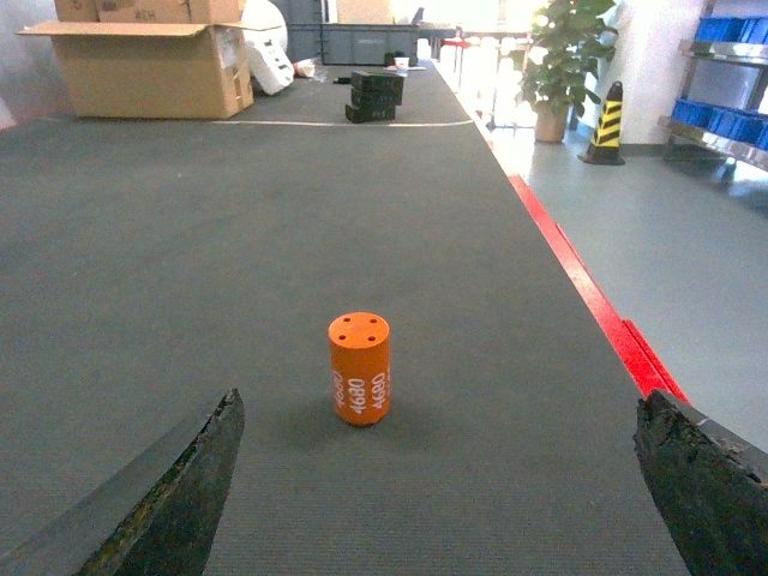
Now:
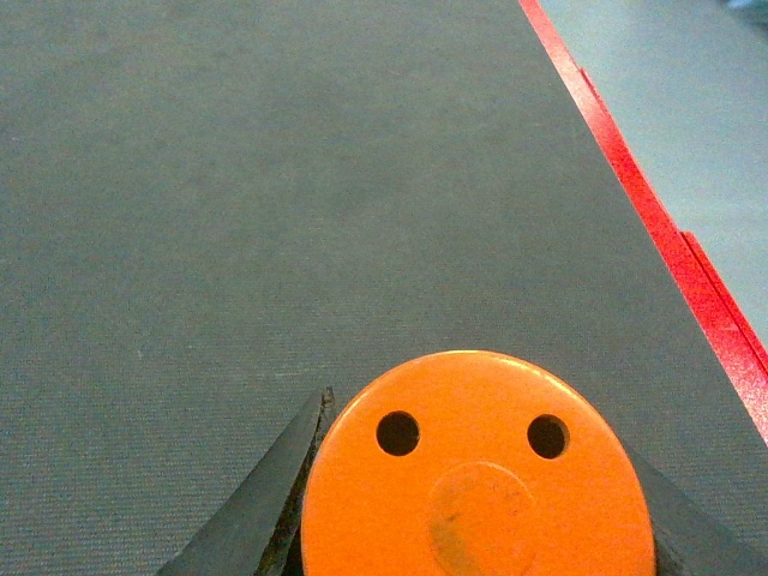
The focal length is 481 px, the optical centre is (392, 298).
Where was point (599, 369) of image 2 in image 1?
[548, 394]
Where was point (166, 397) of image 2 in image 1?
[251, 397]
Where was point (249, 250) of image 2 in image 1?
[309, 323]
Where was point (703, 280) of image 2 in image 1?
[635, 347]
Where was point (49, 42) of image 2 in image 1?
[187, 213]
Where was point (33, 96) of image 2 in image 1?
[175, 241]
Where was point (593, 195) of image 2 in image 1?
[556, 297]
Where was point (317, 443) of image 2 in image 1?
on the gripper
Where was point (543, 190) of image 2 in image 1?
[519, 294]
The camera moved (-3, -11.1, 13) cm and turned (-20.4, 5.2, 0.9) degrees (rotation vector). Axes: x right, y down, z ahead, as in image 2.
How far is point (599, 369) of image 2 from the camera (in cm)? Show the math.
In image 1: (548, 394)
Lens distortion: small
Without the rotation = (548, 394) rotated by (20.4, -5.2, -0.9) degrees = (500, 218)
Parallax in y = 218 - 369 = -151 px
Pixels from centre = 218 - 298 = -80 px
Depth = (focal length * move down - pixels from centre * move ahead) / parallax = (481 * (-11.1) - (-80) * 13) / (-151) = (-5339.1 - (-1040)) / (-151) = -4299.1 / (-151) = 28.5 cm
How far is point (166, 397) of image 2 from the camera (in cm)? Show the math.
In image 1: (251, 397)
Lens distortion: small
Without the rotation = (251, 397) rotated by (20.4, -5.2, -0.9) degrees = (204, 227)
Parallax in y = 227 - 397 = -170 px
Pixels from centre = 227 - 298 = -71 px
Depth = (focal length * move down - pixels from centre * move ahead) / parallax = (481 * (-11.1) - (-71) * 13) / (-170) = (-5339.1 - (-923)) / (-170) = -4416.1 / (-170) = 26.0 cm
